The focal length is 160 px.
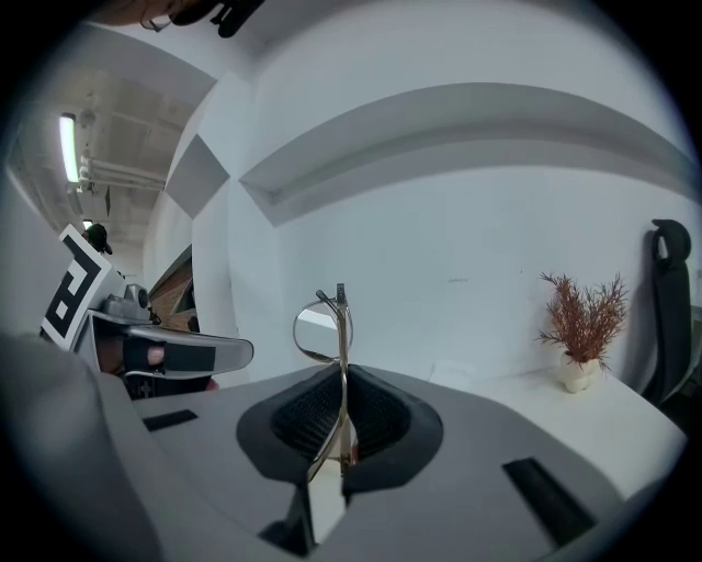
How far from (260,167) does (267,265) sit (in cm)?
32.8

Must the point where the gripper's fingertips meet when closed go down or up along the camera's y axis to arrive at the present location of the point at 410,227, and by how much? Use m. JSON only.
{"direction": "up", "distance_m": 0.189}

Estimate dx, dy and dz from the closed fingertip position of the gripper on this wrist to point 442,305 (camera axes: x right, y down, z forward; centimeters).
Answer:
(23.7, 0.9, 27.1)

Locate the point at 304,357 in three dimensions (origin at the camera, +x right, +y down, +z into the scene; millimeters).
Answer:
(-166, 278, 560)

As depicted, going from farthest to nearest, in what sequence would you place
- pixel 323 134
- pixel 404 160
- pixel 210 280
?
pixel 210 280 > pixel 404 160 > pixel 323 134

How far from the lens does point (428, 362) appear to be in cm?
39.3

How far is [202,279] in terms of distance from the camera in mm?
520

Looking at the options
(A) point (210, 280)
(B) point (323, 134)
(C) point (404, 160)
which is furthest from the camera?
(A) point (210, 280)

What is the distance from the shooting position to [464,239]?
350 millimetres

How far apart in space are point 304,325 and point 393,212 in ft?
1.484

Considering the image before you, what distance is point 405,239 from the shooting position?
40.8 centimetres

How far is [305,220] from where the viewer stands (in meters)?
0.529

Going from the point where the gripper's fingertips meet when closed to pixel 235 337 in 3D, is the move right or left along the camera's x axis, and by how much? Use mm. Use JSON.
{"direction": "left", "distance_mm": 336}

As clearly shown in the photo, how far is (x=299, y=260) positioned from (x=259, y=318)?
0.235 meters

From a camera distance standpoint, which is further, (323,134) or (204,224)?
(204,224)

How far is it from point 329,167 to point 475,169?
1.430 ft

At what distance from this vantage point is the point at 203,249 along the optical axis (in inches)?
20.13

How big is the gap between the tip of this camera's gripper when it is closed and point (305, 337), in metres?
0.489

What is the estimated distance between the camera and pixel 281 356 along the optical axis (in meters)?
0.543

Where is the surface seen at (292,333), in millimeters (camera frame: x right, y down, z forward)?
(-212, 192, 575)

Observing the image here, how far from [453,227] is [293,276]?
506 millimetres

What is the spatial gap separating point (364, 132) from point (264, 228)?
1.500 ft

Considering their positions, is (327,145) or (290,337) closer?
(327,145)

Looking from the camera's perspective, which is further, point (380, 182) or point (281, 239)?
point (281, 239)

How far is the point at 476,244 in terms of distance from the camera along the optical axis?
0.338 meters

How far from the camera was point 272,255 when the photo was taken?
1.896ft

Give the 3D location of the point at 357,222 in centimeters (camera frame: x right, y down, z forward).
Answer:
(2.0, -16.7, 45.7)
